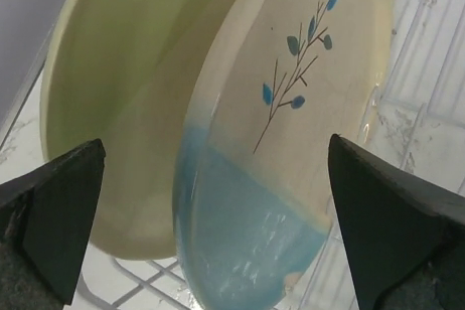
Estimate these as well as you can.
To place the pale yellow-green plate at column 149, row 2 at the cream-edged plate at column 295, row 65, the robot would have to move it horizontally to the right in the image.
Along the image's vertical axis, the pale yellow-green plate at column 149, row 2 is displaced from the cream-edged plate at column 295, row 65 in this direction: up.
